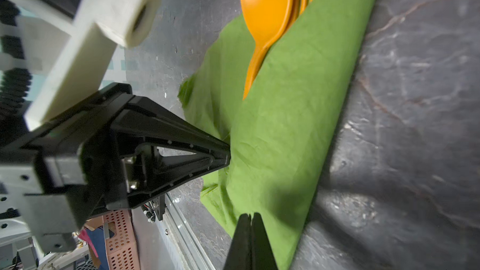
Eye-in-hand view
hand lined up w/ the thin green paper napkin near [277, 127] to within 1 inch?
nope
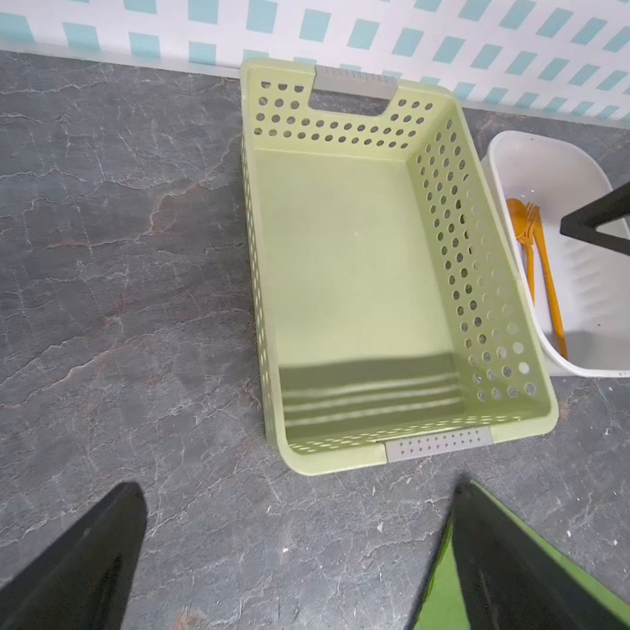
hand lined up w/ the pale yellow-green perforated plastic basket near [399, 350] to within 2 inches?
nope
